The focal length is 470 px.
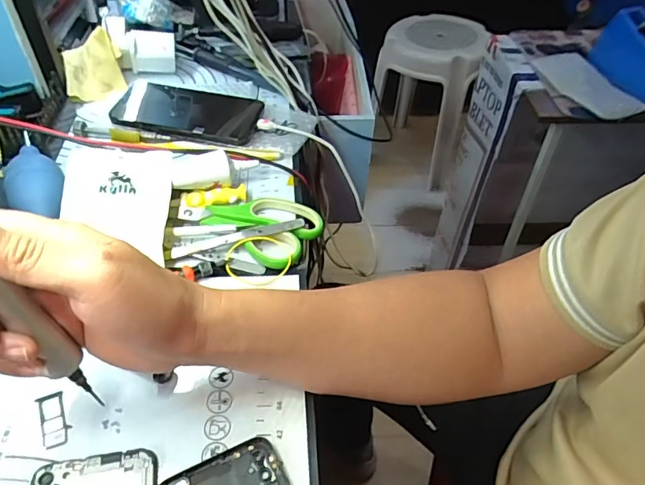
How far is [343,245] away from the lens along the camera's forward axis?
4.556ft

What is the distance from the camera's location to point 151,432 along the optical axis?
29.0cm

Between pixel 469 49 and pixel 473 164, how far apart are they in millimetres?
579

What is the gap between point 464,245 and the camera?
3.303 feet

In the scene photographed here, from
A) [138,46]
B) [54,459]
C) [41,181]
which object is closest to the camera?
[54,459]

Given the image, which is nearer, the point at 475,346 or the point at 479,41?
the point at 475,346

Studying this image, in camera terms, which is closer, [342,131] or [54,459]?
[54,459]

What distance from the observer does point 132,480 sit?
0.262m

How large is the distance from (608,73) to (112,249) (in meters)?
0.835

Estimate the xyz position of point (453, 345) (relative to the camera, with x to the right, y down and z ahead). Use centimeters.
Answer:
(8.7, 6.9, 31.8)

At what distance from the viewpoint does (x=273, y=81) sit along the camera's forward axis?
56.7 cm

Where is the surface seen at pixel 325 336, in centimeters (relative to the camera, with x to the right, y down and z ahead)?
(0.1, 5.8, 28.7)

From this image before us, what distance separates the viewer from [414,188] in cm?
163.8

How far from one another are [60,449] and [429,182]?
1.492m

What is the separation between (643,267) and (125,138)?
1.500ft

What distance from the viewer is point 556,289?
291mm

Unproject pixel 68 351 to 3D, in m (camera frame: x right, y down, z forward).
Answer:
(-0.145, 0.062, 0.260)

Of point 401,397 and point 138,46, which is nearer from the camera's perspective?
point 401,397

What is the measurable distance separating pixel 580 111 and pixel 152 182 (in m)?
0.633

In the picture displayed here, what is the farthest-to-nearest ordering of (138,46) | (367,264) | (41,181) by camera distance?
(367,264) → (138,46) → (41,181)

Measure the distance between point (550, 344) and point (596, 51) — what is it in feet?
2.260

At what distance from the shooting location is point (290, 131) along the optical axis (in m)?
0.511

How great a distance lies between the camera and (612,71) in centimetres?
78.8
